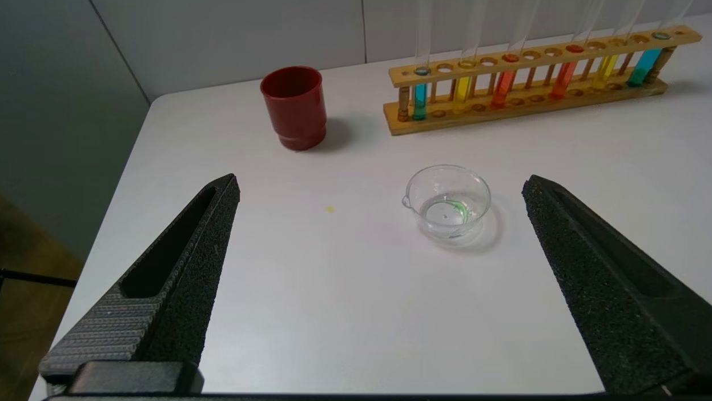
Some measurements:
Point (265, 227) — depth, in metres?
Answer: 0.433 metres
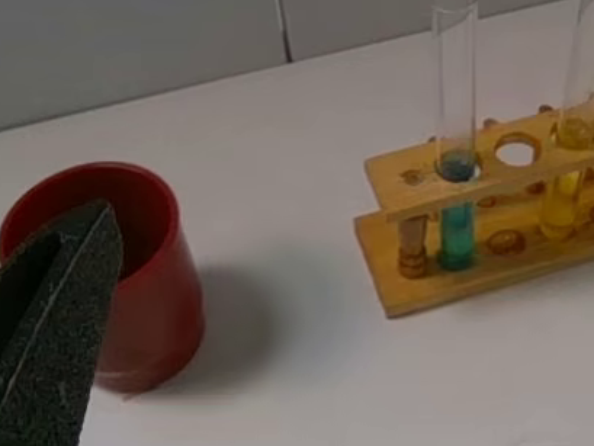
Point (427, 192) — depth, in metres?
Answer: 0.424 metres
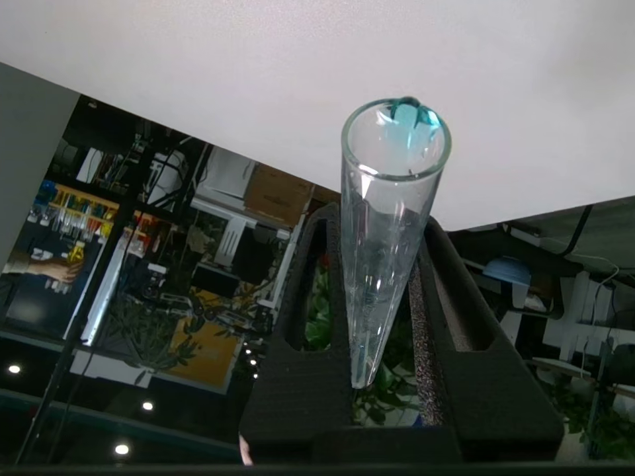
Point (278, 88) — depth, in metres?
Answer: 0.294 metres
